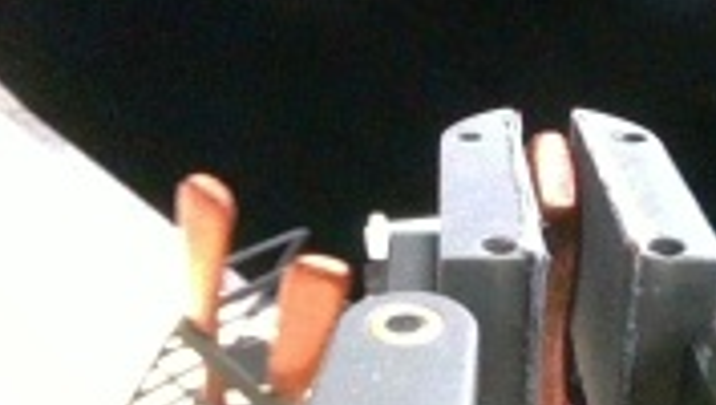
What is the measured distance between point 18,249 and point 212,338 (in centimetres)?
26.5

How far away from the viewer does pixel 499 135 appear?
0.102 metres

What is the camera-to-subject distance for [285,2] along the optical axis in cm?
142.1

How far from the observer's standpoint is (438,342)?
0.068 metres

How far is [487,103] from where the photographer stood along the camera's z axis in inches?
51.88

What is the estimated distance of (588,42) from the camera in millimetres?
1233

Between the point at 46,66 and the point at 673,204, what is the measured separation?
5.516ft

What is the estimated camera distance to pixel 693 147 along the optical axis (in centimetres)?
120.3

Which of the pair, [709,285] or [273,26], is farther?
[273,26]

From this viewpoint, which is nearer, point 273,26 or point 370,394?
point 370,394

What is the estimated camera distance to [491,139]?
3.98 inches

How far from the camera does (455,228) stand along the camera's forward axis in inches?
3.27

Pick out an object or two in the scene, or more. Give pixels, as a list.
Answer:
- thin handle [560, 289]

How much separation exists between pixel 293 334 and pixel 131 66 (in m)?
1.404

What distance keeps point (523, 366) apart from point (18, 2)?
1715 millimetres

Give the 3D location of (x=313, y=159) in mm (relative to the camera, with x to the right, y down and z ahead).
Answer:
(-68, -72, 1465)

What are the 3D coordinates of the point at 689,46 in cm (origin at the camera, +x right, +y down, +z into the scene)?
(46.6, -21.7, 117.4)
